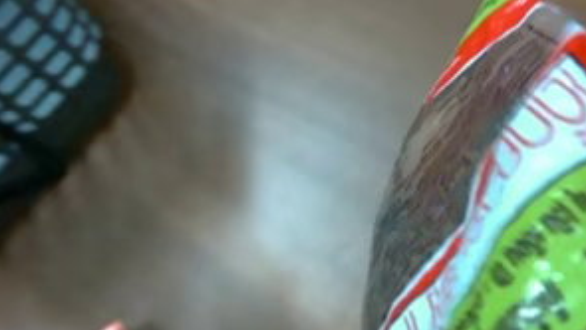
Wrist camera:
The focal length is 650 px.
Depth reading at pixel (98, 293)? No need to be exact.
Estimated at 23 in.
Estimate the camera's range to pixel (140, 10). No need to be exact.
Roughly 28 in.
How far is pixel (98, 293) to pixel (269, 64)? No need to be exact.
Roughly 10 in in a straight line.
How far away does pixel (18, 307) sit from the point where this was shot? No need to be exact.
24 in, roughly.
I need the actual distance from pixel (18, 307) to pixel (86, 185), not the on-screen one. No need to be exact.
Approximately 5 in.
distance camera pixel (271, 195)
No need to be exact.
About 22 in.
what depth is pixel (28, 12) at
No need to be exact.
Roughly 22 in.
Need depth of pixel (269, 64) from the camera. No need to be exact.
The depth is 24 in.
